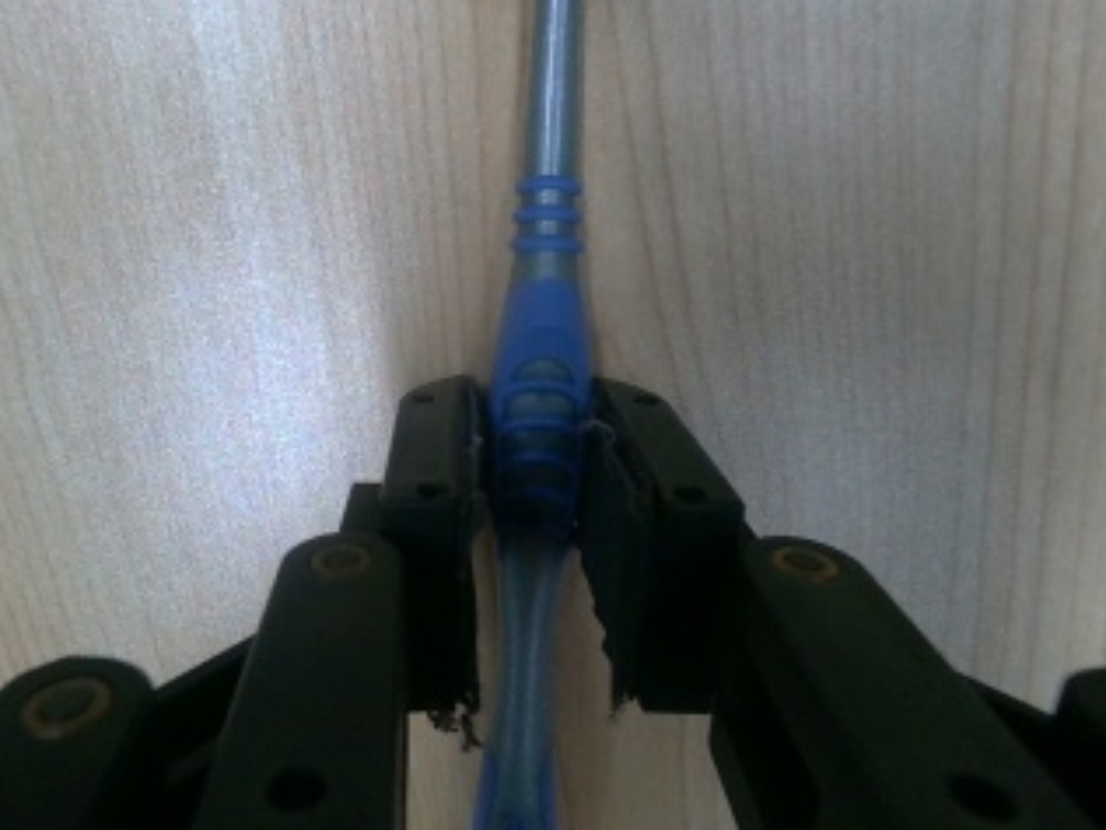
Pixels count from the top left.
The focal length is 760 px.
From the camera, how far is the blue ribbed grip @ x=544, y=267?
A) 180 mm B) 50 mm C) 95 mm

C)

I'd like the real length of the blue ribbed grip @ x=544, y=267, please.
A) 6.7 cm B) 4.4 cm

B)

